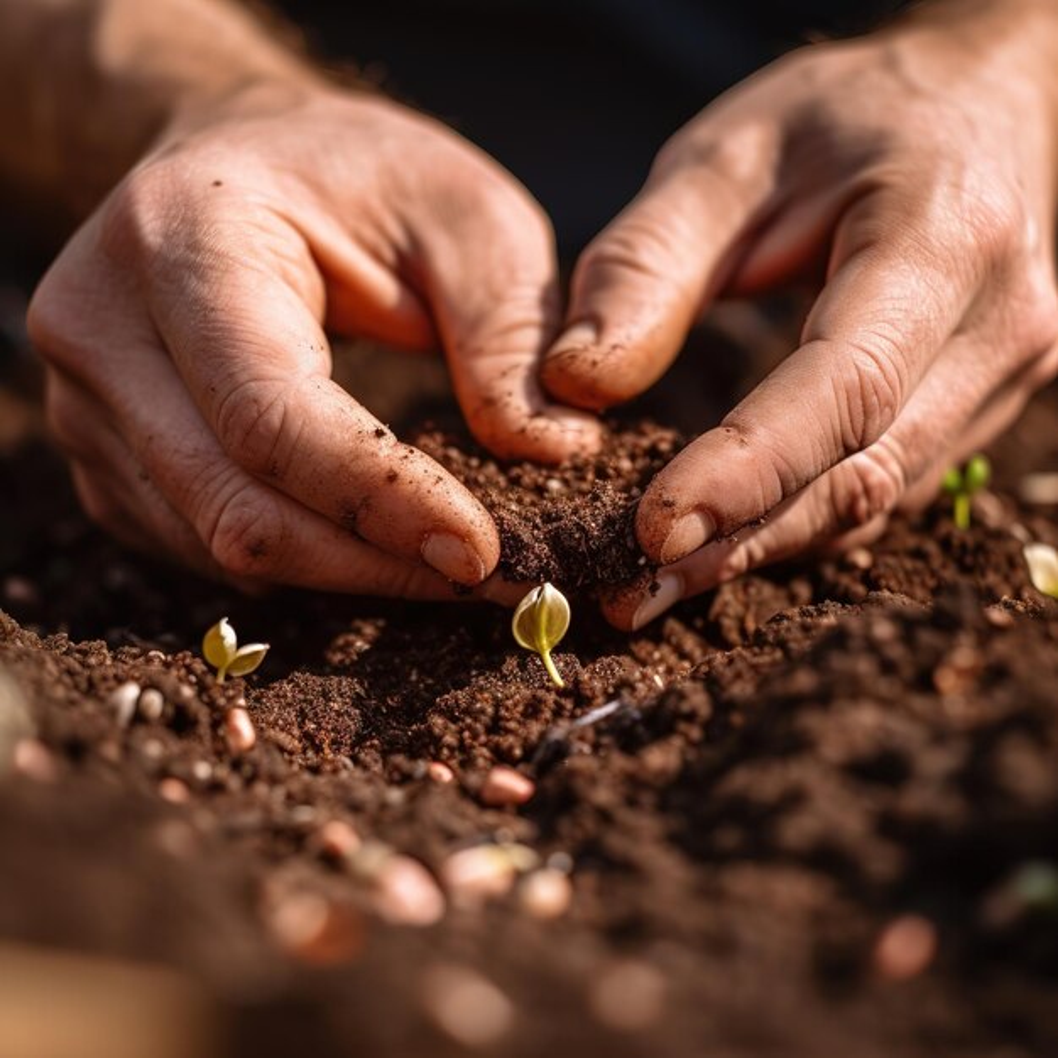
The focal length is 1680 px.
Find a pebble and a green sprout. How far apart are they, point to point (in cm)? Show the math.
Pebble: pixel (316, 928), depth ≈ 20.5 cm
Green sprout: pixel (543, 624), depth ≈ 26.7 cm
Gap across the image ≈ 4.4 cm
Depth gap = 26.7 - 20.5 = 6.2 cm
Straight-line distance = √(gap across the image² + depth gap²) = √(4.4² + 6.2²) = 7.6 cm
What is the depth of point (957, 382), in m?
0.318
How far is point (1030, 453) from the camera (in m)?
0.399
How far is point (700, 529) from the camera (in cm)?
26.8
